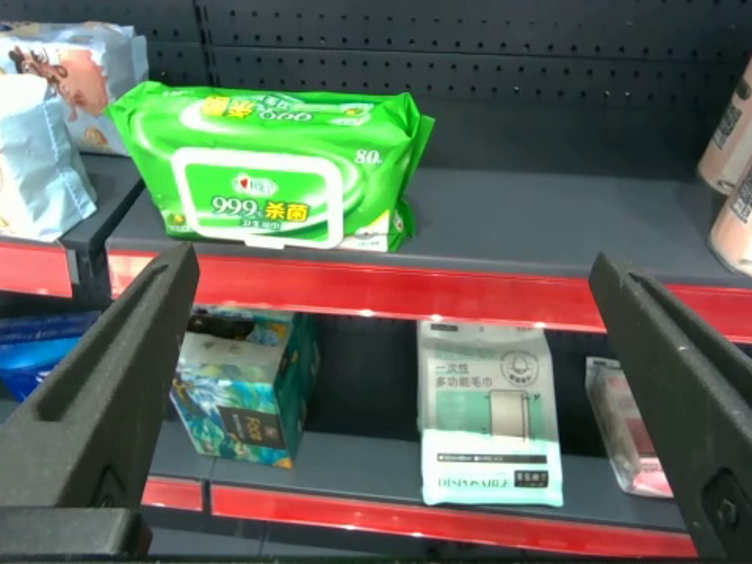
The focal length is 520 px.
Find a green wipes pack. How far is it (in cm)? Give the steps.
Pixel: (273, 165)
Edge pixels: (264, 244), (271, 91)
Size in pixels = sqrt((271 - 264)^2 + (244 - 91)^2) = 153 px
Physical size: about 10.4 cm
Distance = focal length * physical size / size in pixels = 520 * 10.4 / 153 = 35.3 cm
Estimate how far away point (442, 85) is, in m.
0.57
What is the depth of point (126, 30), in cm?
45.9
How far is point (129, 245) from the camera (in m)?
0.39
